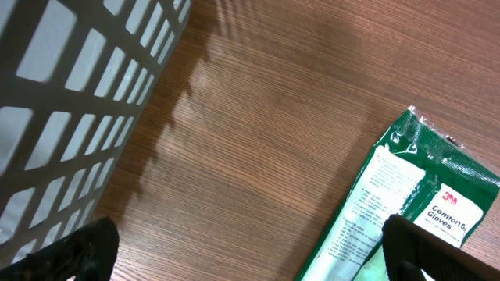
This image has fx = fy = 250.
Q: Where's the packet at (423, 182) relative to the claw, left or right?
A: Right.
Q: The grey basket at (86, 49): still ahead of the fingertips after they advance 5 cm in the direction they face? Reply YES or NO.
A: NO.
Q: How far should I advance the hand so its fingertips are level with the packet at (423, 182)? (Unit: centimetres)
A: About 13.0 cm.
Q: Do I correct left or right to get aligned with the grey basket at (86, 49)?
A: Left.
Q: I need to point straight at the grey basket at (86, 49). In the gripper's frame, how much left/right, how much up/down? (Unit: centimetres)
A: 6.6 cm to the left; 6.1 cm up.
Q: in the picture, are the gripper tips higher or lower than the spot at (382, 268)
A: Higher.
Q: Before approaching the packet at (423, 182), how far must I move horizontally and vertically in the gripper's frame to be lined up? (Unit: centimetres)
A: 16.7 cm to the right; 7.0 cm down.
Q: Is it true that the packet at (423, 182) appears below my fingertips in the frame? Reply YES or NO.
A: NO.
